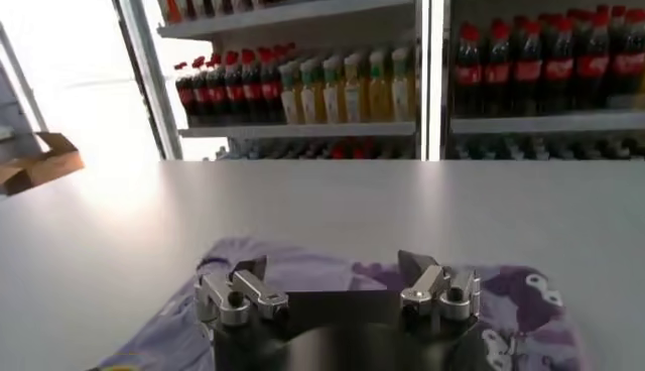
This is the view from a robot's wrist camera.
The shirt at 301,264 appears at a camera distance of 36.1cm.
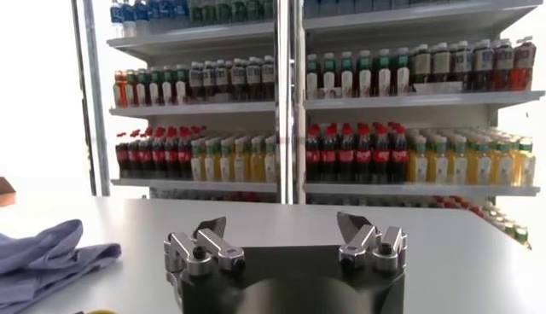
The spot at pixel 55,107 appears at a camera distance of 226.0cm.
